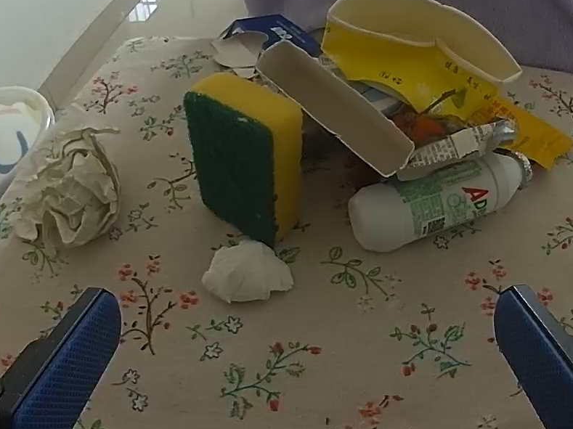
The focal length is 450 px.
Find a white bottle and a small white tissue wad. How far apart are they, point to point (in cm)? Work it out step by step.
White bottle: at (437, 201), depth ≈ 24.5 cm
Small white tissue wad: at (245, 270), depth ≈ 22.8 cm
Difference in the image plane ≈ 11.0 cm
Depth difference = 24.5 - 22.8 = 1.7 cm
Total distance = √(difference in the image plane² + depth difference²) = √(11.0² + 1.7²) = 11.1 cm
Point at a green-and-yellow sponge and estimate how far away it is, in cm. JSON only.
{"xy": [243, 153], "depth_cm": 22.0}
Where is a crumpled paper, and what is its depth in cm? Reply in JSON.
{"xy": [70, 191], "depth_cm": 24.3}
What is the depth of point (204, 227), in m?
0.272
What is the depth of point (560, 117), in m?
0.342
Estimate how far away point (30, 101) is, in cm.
41.8
